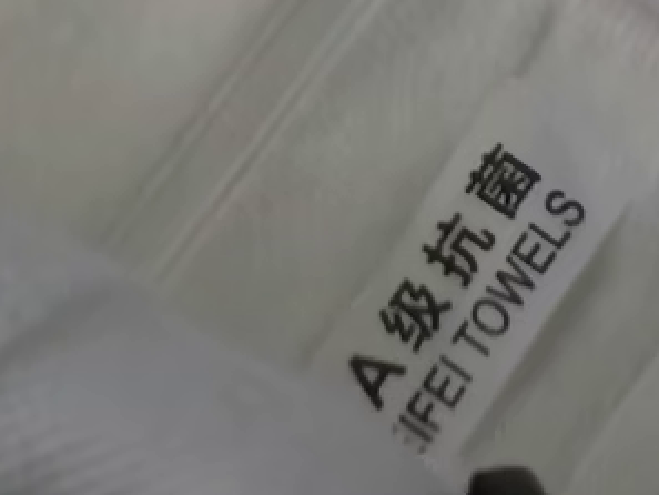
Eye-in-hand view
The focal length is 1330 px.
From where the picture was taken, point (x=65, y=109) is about 0.226 metres away.
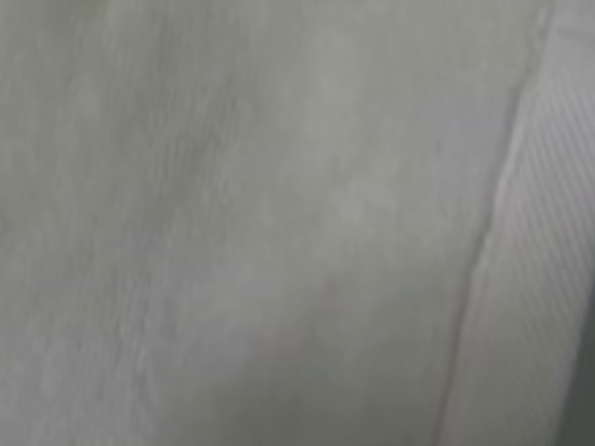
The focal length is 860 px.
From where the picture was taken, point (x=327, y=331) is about 0.163 metres away.
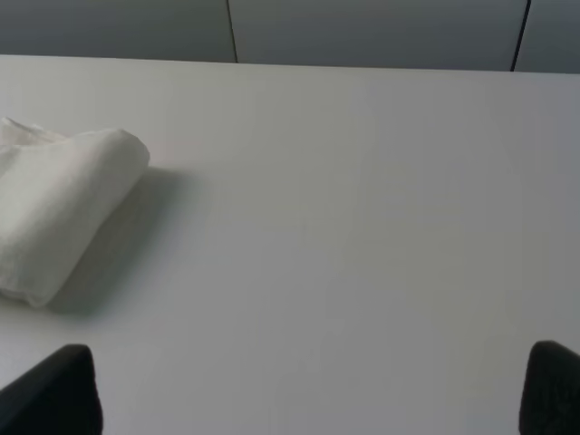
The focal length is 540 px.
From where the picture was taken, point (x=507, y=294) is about 0.426 metres away.
